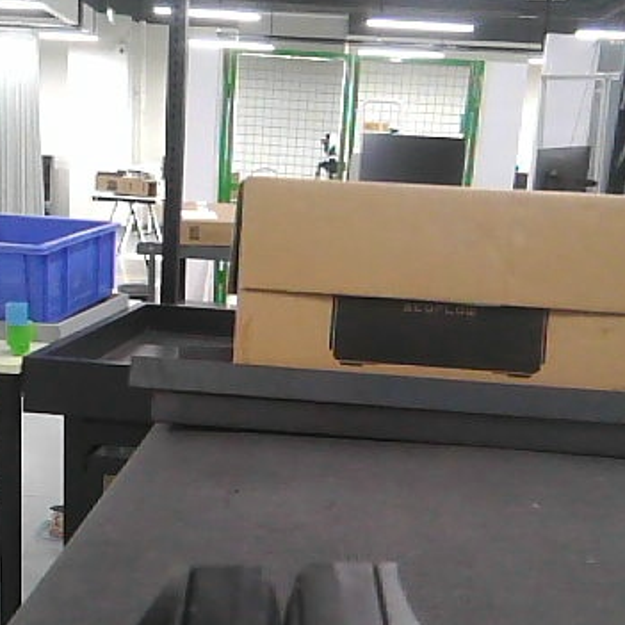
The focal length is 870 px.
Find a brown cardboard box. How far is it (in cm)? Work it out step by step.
Position in the image: (442, 282)
Endpoints: (436, 376), (448, 187)
Size in pixels = √((448 − 436)² + (376 − 187)²) = 189 px
True size ≈ 22.4 cm
Distance = focal length × true size ÷ size in pixels = 870 × 22.4 ÷ 189 = 103.1 cm
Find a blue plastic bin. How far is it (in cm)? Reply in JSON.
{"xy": [47, 260], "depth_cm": 170.6}
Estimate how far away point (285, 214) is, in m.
1.047
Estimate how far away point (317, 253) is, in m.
1.047
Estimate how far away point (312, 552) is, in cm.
70.2
